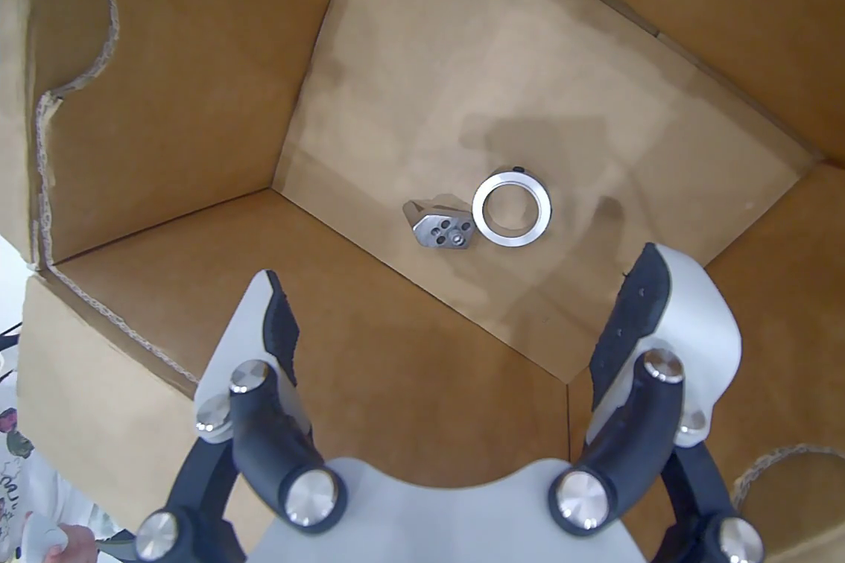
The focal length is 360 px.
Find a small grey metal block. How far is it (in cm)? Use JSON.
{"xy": [437, 227], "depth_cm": 23.8}
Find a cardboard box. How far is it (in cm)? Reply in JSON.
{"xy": [219, 145], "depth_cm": 21.2}
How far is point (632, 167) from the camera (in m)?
0.212
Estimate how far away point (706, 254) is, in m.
0.219
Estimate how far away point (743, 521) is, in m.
0.064
